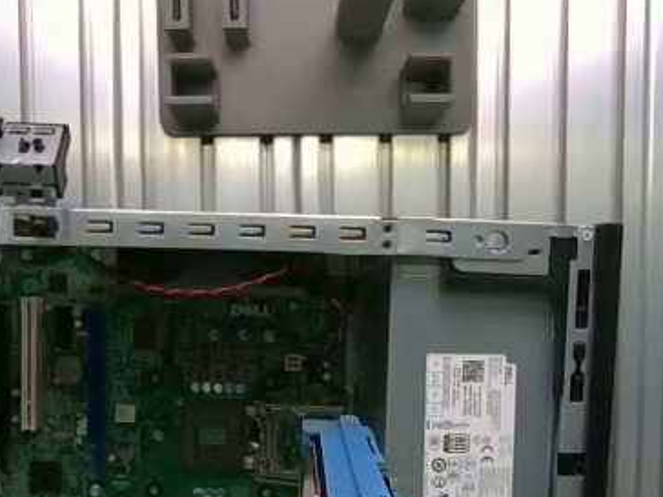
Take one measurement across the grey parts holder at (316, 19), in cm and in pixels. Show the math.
Physical size ≈ 20.4 cm
Opposite edges: (161, 20), (474, 20)
Size in pixels = 474 − 161 = 313 px
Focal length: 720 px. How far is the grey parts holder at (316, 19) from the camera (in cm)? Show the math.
Distance = focal length × physical size ÷ size in pixels = 720 × 20.4 ÷ 313 = 46.9 cm
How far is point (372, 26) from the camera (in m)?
0.45
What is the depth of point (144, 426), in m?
0.47
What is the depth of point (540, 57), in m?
0.48
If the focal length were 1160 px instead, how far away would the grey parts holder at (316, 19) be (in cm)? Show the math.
Distance = focal length × physical size ÷ size in pixels = 1160 × 20.4 ÷ 313 = 75.6 cm
